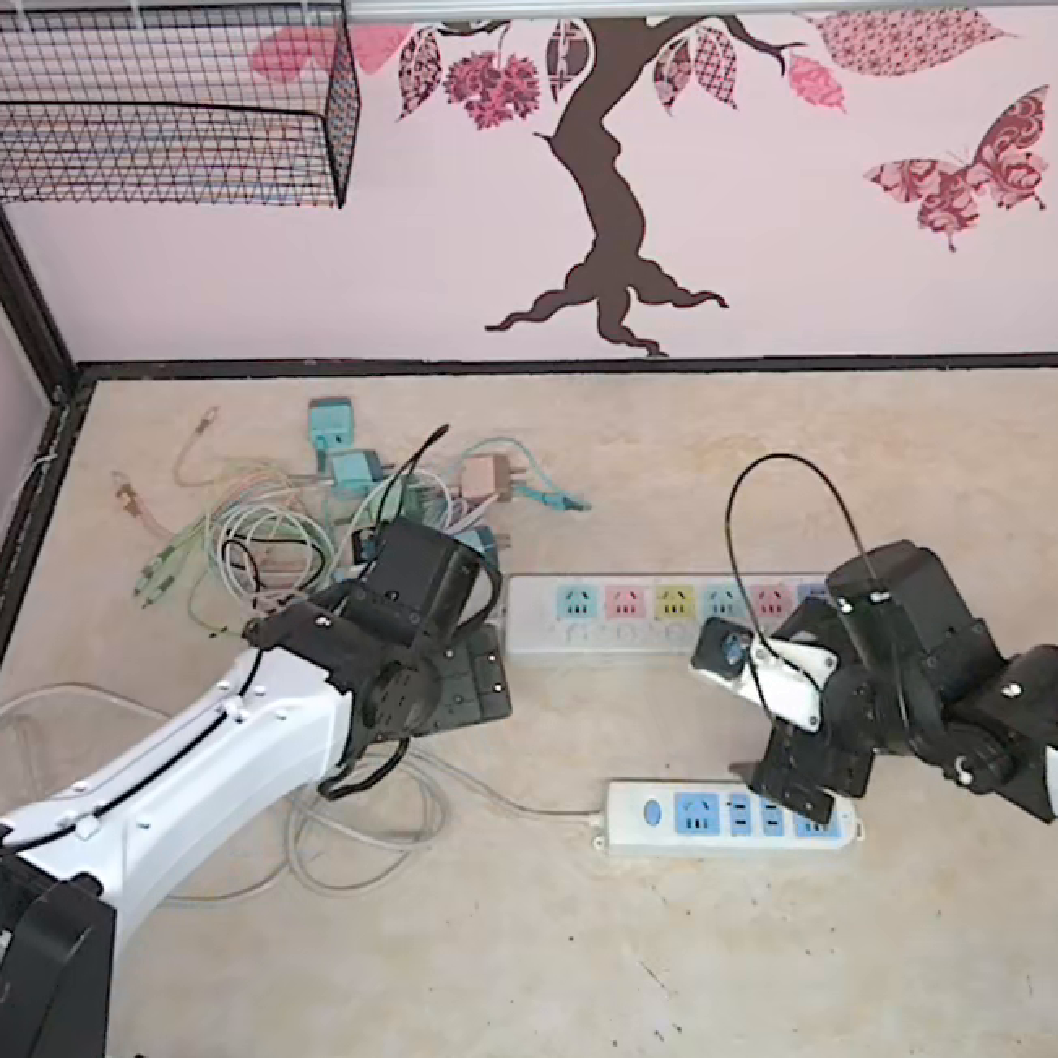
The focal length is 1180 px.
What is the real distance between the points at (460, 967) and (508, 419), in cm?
54.0
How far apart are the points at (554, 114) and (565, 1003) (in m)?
0.738
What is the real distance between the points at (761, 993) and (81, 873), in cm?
55.5
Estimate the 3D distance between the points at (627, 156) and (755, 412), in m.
0.283
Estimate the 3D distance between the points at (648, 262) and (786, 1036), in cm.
72.2
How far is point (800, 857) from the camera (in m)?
0.893
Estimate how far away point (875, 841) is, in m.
0.912
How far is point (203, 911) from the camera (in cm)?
88.1
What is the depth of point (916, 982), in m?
0.845
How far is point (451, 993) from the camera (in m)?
0.844
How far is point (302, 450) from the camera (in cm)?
116.9
